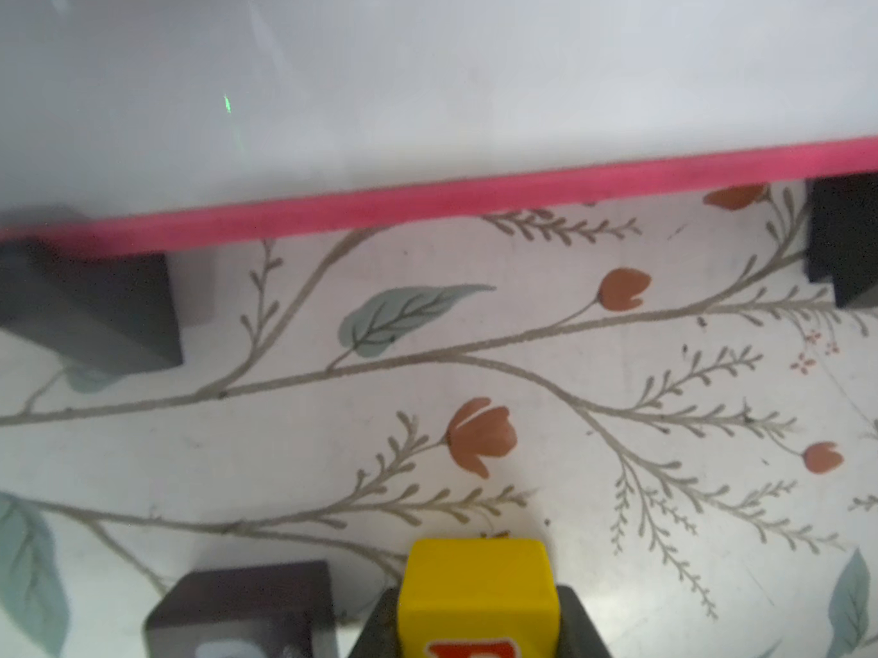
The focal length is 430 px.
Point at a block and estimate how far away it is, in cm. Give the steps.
Position in the image: (477, 596)
Opposite edges: (399, 639), (557, 637)
Size in the image = √((557 − 399)² + (639 − 637)²) = 158 px
True size ≈ 2.9 cm
Depth = focal length × true size ÷ size in the image = 430 × 2.9 ÷ 158 = 7.9 cm
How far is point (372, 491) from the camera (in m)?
0.098
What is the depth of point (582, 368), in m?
0.098
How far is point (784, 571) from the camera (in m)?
0.109
